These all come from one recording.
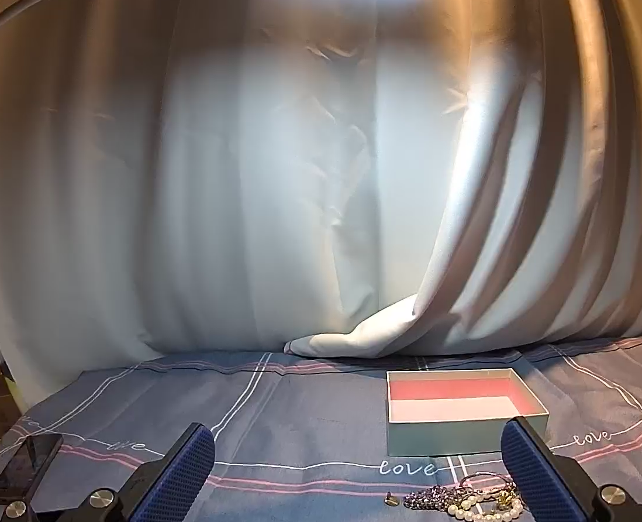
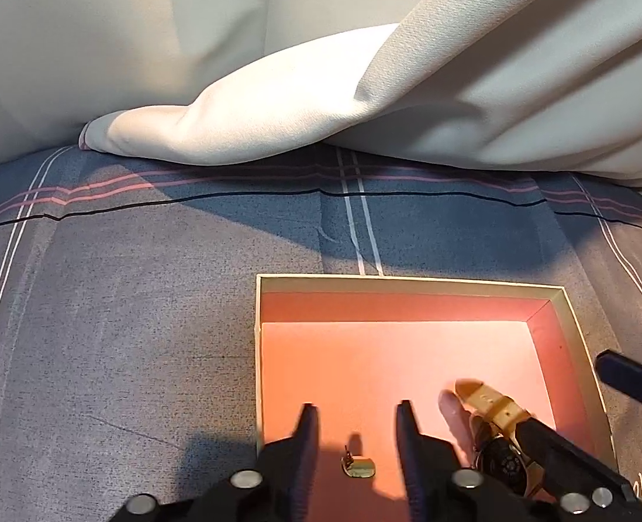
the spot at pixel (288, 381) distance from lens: 0.196 m
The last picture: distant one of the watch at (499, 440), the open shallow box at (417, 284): the open shallow box
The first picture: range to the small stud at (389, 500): 0.286 m
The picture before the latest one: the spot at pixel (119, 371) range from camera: 0.670 m
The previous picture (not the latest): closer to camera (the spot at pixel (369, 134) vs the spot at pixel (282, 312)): the spot at pixel (369, 134)
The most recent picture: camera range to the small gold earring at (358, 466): 0.170 m
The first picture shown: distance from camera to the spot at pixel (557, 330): 0.623 m
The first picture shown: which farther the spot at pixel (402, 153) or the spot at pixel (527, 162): the spot at pixel (402, 153)
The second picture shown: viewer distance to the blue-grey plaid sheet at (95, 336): 0.197 m
